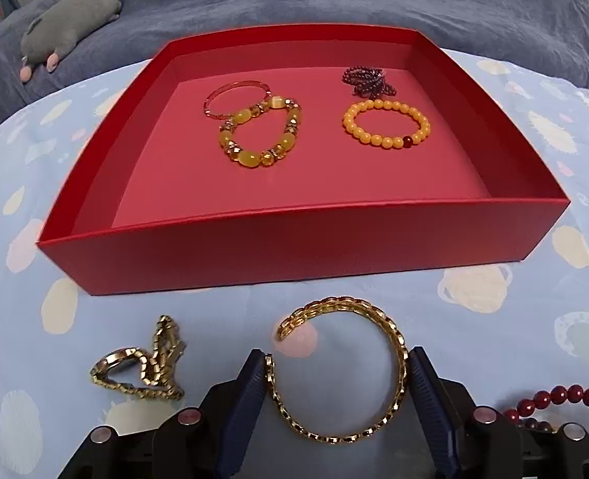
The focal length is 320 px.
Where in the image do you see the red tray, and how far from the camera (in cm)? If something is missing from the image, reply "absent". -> column 282, row 250, 12.3 cm
